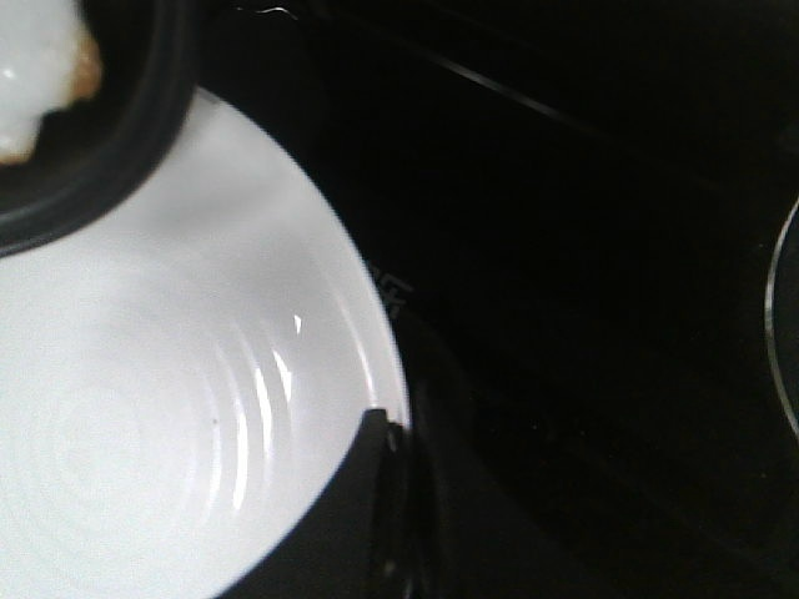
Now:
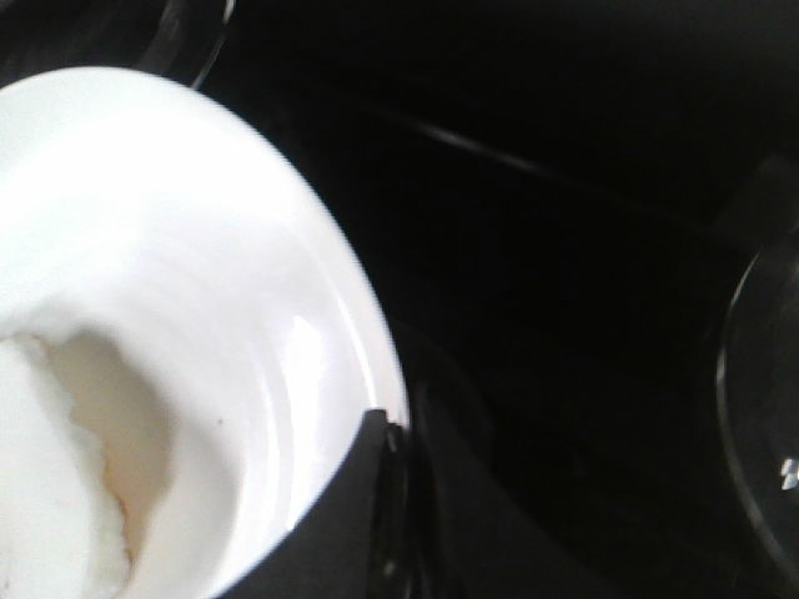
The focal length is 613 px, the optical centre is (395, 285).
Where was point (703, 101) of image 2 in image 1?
[782, 20]
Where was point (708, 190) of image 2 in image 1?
[778, 109]
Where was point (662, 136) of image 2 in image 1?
[737, 50]
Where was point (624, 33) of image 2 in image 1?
out of view
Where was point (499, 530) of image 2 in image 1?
on the gripper
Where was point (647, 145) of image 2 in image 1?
[721, 57]
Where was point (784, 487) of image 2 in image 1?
out of view
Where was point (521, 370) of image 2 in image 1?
[568, 270]
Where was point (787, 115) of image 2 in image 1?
out of view
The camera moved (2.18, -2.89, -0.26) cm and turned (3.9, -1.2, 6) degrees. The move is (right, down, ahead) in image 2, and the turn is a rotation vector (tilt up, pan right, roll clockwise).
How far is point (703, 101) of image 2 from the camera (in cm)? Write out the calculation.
In image 1: (782, 20)
Lens distortion: small
Corrected for the turn = (782, 20) rotated by (-3.9, 1.2, -6) degrees = (761, 27)
Disparity in y = 27 - 101 = -74 px
Pixels from centre = 27 - 285 = -258 px
Depth = (focal length * move down - pixels from centre * move ahead) / disparity = (613 * (-2.89) - (-258) * (-0.26)) / (-74) = (-1771.57 - 67.08) / (-74) = -1838.65 / (-74) = 24.8 cm
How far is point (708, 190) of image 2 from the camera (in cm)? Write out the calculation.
In image 1: (778, 109)
Lens distortion: small
Corrected for the turn = (778, 109) rotated by (-3.9, 1.2, -6) degrees = (770, 112)
Disparity in y = 112 - 190 = -78 px
Pixels from centre = 112 - 285 = -173 px
Depth = (focal length * move down - pixels from centre * move ahead) / disparity = (613 * (-2.89) - (-173) * (-0.26)) / (-78) = (-1771.57 - 44.98) / (-78) = -1816.55 / (-78) = 23.3 cm
